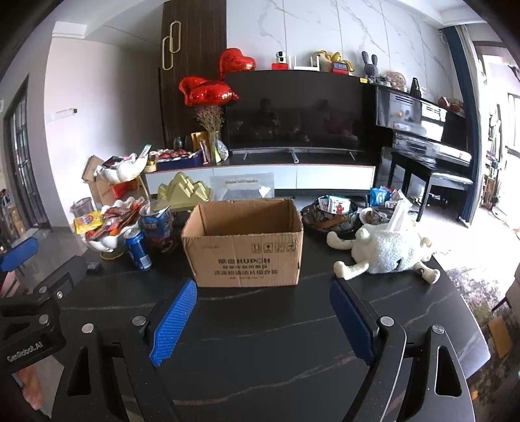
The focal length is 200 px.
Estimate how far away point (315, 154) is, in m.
1.691
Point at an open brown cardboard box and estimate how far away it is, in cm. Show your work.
Pixel: (243, 249)
Endpoints: (182, 244), (303, 241)
Span in the image = sqrt((303 - 182)**2 + (244 - 241)**2) = 121 px
Actual span ~ 23.3 cm
Depth = focal length * actual span / span in the image = 200 * 23.3 / 121 = 38.5 cm
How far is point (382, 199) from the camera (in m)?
0.597
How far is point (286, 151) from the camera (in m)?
1.705
